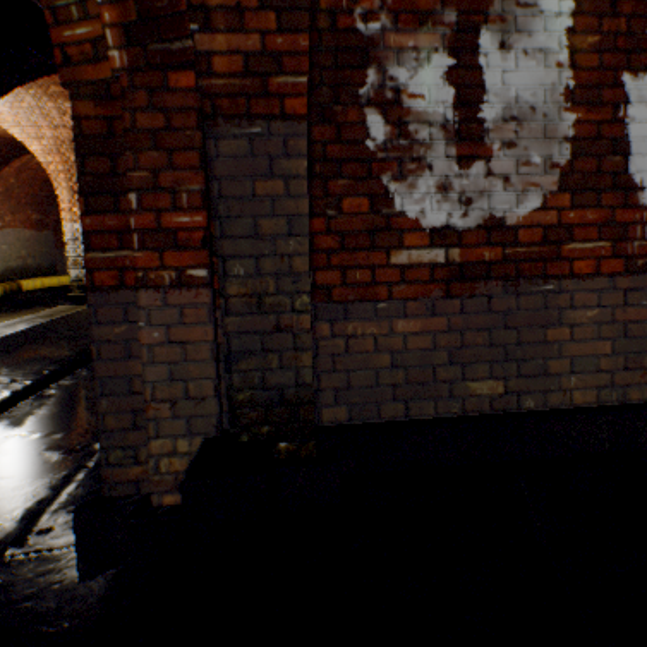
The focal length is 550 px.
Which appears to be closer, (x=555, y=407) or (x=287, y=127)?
(x=287, y=127)

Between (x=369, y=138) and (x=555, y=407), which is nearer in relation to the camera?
(x=369, y=138)

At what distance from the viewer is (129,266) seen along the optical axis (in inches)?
114

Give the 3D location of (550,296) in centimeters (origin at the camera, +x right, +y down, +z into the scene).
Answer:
(125, -15, 290)

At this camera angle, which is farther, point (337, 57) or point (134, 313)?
point (134, 313)

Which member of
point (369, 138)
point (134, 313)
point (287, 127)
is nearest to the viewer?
point (287, 127)

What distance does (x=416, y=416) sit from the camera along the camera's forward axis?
118 inches

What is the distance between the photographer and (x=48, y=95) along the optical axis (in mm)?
10926

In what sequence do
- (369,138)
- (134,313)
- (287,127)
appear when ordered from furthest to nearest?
(134,313), (369,138), (287,127)

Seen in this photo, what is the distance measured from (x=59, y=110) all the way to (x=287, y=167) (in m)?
10.7

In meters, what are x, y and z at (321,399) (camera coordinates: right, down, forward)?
(0.00, 0.39, 2.97)

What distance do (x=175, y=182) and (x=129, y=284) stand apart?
0.59 m

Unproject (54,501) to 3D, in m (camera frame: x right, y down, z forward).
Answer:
(-1.84, 1.22, 4.14)

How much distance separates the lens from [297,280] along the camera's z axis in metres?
2.68

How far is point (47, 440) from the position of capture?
227 inches

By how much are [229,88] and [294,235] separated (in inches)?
28.8

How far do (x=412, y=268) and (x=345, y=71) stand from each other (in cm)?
106

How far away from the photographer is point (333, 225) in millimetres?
2821

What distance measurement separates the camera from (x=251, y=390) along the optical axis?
109 inches

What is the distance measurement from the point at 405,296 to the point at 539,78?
135cm

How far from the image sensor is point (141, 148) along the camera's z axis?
265 centimetres

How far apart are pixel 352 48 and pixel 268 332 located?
4.86ft

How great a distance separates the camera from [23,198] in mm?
19832
